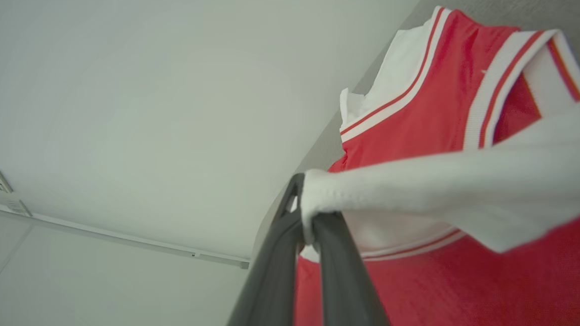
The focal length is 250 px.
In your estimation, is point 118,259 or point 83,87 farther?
point 118,259

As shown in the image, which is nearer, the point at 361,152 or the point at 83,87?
the point at 361,152

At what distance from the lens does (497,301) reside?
0.109 m

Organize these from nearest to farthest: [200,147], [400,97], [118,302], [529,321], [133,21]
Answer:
[529,321]
[400,97]
[133,21]
[200,147]
[118,302]

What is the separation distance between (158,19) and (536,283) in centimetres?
60.9

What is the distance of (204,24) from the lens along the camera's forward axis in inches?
18.62

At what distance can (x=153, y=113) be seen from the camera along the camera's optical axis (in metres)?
0.640

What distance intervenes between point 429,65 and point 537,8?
0.223 ft

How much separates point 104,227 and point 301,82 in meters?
1.156

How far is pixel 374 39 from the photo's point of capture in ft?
1.511

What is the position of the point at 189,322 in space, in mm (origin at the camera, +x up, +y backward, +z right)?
(-702, -1098, -440)

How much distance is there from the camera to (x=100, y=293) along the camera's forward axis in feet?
3.474

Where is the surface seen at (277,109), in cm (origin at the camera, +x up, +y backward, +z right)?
(13.1, -60.3, -2.8)

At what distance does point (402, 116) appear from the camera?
209 millimetres

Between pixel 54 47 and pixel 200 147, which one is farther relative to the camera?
pixel 200 147

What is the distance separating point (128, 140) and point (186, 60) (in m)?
0.341

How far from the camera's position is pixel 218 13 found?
0.457 meters

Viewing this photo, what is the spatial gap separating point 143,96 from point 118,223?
773 millimetres

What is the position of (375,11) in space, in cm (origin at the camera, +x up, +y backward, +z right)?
(26.8, -42.4, 15.2)

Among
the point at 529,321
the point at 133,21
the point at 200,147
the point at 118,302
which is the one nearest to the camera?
the point at 529,321

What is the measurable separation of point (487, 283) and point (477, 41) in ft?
0.480

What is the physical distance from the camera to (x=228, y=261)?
4.277 ft

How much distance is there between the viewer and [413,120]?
195 millimetres
